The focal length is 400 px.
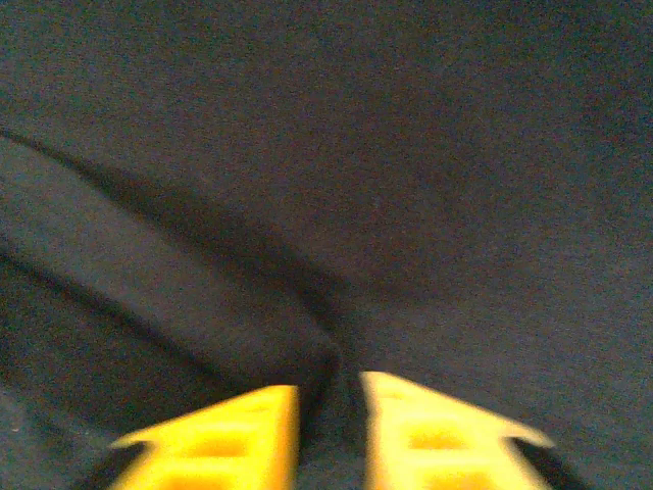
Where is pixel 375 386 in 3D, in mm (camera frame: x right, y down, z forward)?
(12, 30, 86)

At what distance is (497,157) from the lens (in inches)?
3.99

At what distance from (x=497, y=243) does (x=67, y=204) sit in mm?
126

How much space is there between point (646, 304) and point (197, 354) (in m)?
0.128

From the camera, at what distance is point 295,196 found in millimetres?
114

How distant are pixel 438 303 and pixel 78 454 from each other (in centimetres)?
13.0

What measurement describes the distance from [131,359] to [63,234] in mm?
45

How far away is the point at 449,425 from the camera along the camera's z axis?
0.241ft

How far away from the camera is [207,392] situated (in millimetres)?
127

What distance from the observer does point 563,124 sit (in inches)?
3.81

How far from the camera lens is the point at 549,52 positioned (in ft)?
0.305

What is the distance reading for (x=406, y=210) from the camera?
4.28 inches

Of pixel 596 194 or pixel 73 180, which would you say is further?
pixel 73 180

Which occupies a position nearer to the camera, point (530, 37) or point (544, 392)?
point (530, 37)

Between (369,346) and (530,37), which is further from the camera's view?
(369,346)

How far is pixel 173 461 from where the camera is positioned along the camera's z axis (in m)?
0.064

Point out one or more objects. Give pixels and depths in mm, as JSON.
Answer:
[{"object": "black shirt", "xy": [429, 174], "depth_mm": 105}]

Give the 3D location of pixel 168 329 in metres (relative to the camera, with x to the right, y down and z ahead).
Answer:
(-0.048, 0.026, 0.125)
